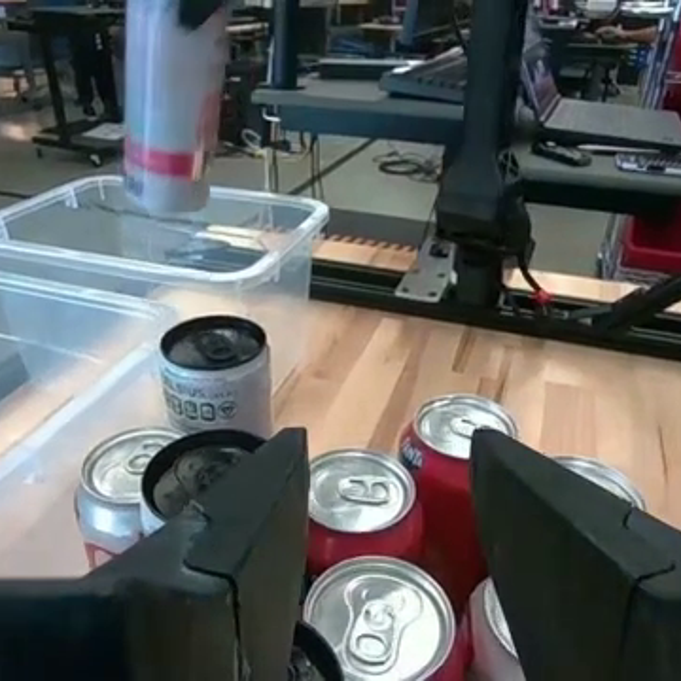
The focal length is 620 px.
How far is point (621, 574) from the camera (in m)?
0.061
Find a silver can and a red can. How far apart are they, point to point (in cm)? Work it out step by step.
Silver can: at (214, 347), depth ≈ 31.2 cm
Red can: at (434, 445), depth ≈ 29.7 cm
Offset across the image ≈ 11.9 cm
Depth offset = 31.2 − 29.7 = 1.5 cm
Total distance = √(offset across the image² + depth offset²) = √(11.9² + 1.5²) = 12.0 cm
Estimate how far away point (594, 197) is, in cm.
100.3
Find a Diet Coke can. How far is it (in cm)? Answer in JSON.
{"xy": [114, 464], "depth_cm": 28.2}
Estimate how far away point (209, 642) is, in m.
0.049
